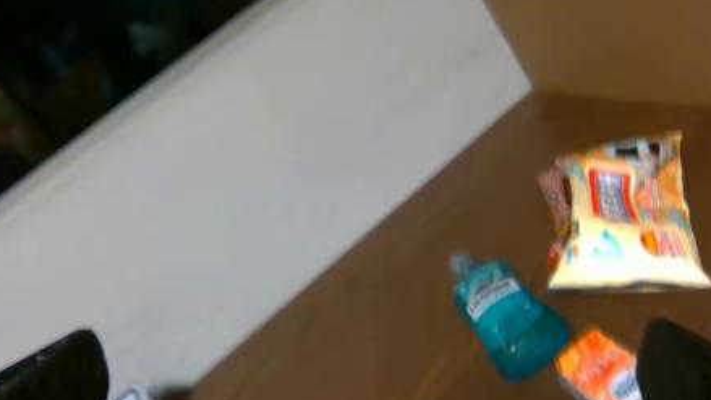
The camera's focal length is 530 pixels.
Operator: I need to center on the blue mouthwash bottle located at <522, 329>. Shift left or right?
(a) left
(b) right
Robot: b
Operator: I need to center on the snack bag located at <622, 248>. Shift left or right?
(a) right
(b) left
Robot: a
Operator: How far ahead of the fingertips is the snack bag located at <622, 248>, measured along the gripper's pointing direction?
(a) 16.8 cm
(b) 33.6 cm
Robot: b
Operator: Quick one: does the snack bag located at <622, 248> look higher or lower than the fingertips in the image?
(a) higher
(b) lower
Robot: a
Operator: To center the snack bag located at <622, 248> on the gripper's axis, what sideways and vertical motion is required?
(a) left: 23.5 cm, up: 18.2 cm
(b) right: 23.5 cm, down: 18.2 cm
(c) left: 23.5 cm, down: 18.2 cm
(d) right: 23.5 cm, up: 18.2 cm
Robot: b
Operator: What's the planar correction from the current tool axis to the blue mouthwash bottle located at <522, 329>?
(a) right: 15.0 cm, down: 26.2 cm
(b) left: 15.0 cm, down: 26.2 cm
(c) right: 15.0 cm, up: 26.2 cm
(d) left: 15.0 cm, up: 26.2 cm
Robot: a
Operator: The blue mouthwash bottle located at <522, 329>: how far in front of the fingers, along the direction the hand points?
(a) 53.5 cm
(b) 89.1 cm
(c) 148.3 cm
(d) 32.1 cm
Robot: d
